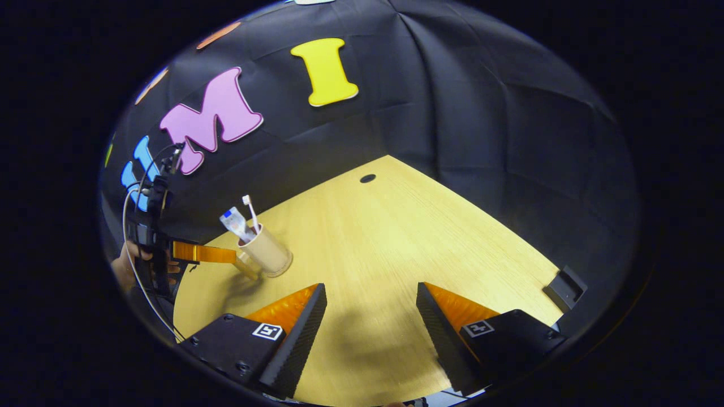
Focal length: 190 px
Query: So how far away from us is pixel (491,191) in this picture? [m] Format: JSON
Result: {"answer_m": 0.538}
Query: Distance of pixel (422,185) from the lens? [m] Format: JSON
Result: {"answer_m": 0.450}
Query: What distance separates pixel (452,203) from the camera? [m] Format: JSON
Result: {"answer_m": 0.357}
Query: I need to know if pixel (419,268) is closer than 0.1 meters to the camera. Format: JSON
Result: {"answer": false}
